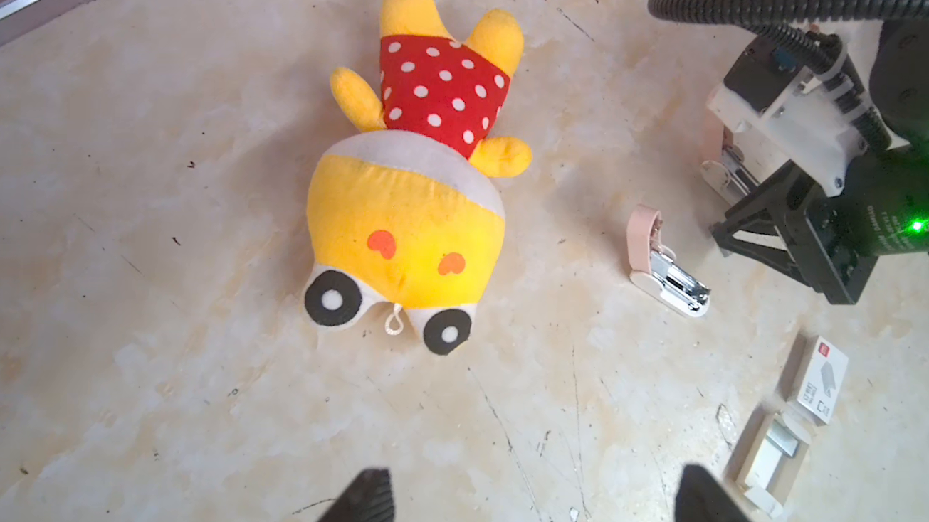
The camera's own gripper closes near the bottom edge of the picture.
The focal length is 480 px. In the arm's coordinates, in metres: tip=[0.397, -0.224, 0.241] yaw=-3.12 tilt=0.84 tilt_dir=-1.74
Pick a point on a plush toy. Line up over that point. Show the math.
Plush toy: pixel (406, 208)
Spot straight below the gripper: (452, 441)
Offset right in the picture ≈ -0.036 m
Offset up in the picture ≈ 0.112 m
Picture right, in the arm's axes = (cos(yaw), sin(yaw)) = (cos(-3.12), sin(-3.12)) = (-1.000, -0.022)
Picture up, in the arm's axes = (-sin(yaw), cos(yaw)) = (0.022, -1.000)
Move = offset right × picture right + offset up × picture up = -0.036 × (-1.000, -0.022) + 0.112 × (0.022, -1.000) = (0.038, -0.111) m
Target = tip + move = (0.397, -0.224) + (0.038, -0.111) = (0.435, -0.335) m
Length of the move = √(0.038² + (-0.111)²) = 0.117 m
Lined up before the move (within 0.02 m)? 0.117 ≥ 0.02, so no
